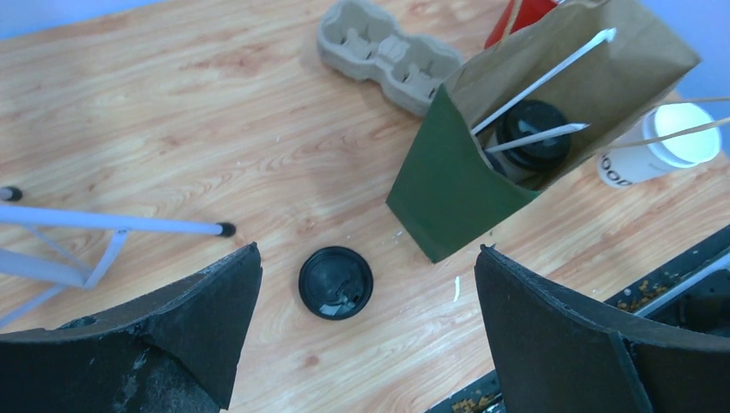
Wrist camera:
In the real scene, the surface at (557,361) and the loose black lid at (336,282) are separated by 15.6in, point to point.
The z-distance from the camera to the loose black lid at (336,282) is 18.4in.
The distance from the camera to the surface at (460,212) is 13.6in.
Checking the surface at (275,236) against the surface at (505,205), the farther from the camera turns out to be the surface at (275,236).
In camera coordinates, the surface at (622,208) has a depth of 22.5in.
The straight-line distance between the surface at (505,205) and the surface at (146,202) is 17.5in.
